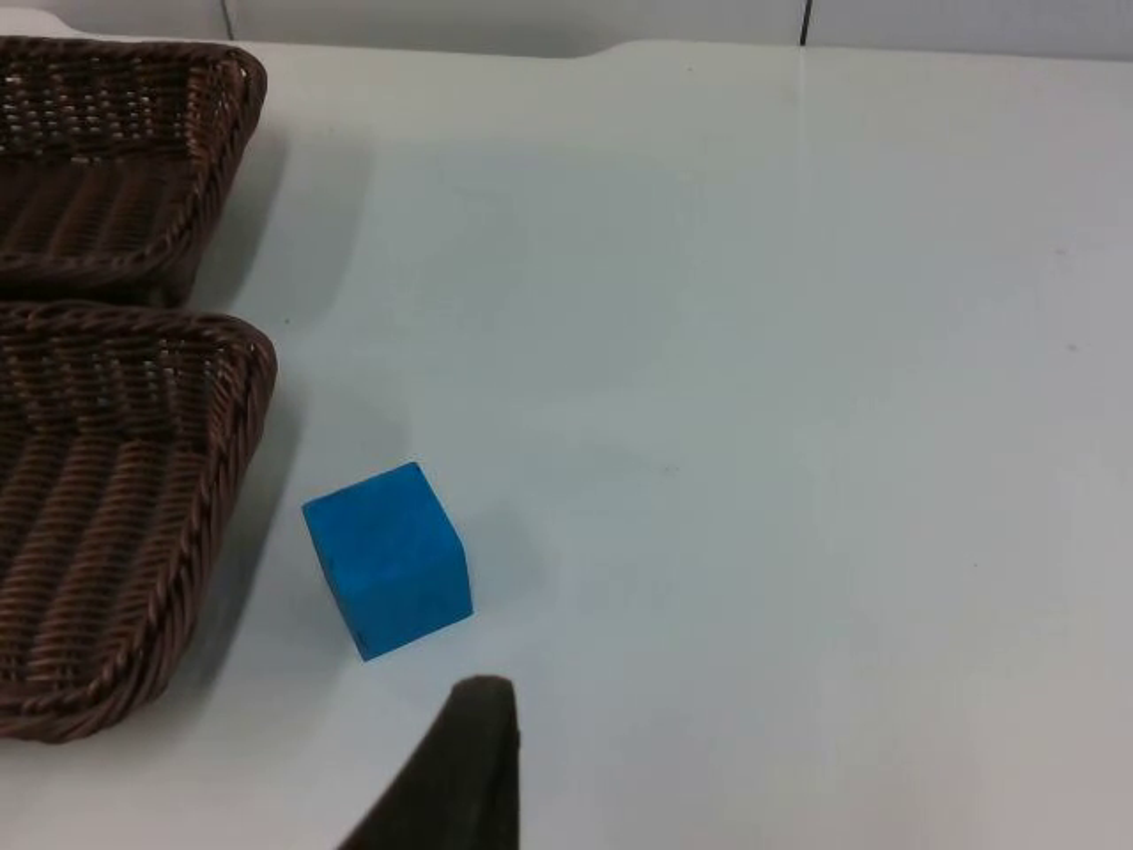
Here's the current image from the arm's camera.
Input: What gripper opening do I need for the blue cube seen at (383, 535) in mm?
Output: 50 millimetres
